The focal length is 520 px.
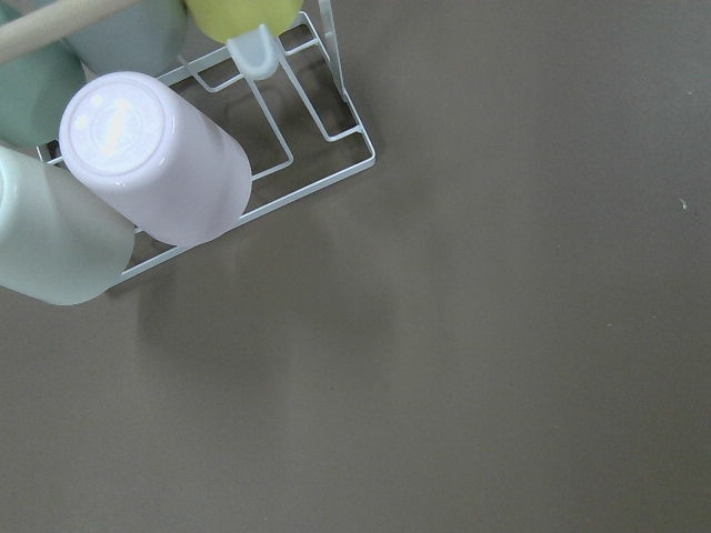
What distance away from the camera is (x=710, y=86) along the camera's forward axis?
38.5 cm

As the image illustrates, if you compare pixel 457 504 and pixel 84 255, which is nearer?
pixel 84 255

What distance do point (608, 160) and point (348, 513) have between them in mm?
313

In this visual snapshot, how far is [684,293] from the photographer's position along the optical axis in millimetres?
363

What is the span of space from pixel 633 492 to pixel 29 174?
0.403 m

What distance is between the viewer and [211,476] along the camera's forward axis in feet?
1.178

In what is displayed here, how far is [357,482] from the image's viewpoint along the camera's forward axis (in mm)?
355

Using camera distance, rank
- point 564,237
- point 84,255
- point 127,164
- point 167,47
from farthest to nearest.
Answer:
point 564,237
point 167,47
point 84,255
point 127,164

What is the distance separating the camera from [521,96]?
0.390 m

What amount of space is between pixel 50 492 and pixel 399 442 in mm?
248

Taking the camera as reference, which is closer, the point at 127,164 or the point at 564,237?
the point at 127,164

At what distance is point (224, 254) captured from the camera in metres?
0.382

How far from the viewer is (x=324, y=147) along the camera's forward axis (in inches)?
15.31

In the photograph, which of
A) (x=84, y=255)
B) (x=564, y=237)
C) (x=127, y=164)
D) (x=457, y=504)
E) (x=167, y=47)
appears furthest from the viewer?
(x=564, y=237)

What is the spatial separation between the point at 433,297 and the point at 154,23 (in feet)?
0.807

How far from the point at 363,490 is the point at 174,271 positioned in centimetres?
20.6

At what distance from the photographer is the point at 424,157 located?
38.6 cm

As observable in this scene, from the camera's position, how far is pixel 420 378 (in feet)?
1.190

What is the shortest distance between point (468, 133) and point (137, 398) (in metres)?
0.309

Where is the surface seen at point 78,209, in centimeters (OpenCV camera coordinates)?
(-13.8, -3.0, 25.6)

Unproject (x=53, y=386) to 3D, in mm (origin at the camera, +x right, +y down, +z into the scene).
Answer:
(-218, 85, 373)

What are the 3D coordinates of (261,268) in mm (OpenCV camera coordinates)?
(-69, -1, 379)
